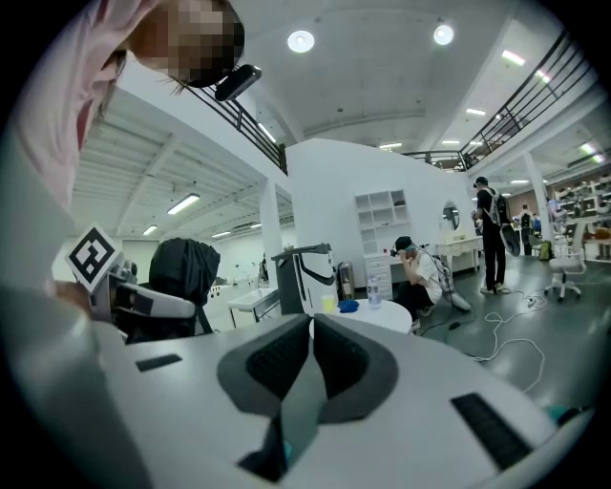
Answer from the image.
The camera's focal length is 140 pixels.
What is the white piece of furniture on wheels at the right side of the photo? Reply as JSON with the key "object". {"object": "chair"}
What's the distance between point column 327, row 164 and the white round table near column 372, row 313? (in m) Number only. 3.05
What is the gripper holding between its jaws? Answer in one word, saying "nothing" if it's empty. Nothing
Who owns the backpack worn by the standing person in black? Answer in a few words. Can't tell from the photo
